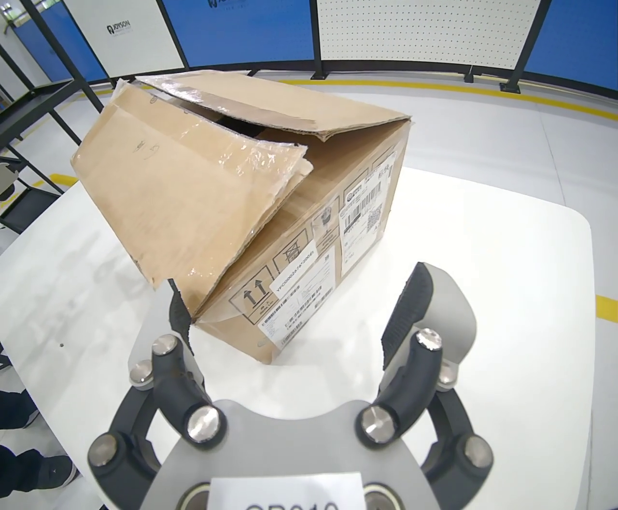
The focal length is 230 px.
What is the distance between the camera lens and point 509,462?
188 mm

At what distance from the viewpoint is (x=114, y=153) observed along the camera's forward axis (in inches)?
8.84

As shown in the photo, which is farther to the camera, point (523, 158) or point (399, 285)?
point (523, 158)

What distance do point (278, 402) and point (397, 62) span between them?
2417 mm

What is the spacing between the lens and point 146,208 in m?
0.181

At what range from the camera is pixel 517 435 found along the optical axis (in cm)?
19.7

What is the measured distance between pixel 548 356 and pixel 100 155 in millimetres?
514

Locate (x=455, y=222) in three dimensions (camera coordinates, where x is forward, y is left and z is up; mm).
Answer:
(326, -219, 45)

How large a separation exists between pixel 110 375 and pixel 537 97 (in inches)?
104.15

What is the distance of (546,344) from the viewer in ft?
0.754

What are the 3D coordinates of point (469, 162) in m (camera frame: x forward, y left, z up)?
(1.244, -0.929, 0.510)

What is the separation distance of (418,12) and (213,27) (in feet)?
5.417

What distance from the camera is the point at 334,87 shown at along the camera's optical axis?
6.309 ft

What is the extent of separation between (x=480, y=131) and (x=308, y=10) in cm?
154.8

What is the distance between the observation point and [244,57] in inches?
80.05

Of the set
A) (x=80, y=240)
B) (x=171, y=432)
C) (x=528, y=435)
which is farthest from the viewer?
(x=80, y=240)

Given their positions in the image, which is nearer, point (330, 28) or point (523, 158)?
point (523, 158)

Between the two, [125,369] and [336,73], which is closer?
[125,369]

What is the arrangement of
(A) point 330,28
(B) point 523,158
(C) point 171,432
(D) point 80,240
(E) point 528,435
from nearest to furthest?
1. (E) point 528,435
2. (C) point 171,432
3. (D) point 80,240
4. (B) point 523,158
5. (A) point 330,28

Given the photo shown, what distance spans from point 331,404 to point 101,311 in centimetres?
35.3

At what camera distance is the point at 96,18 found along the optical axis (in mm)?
1947

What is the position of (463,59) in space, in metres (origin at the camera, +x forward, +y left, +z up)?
(1.596, -1.205, 1.460)

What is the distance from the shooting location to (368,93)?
5.908ft
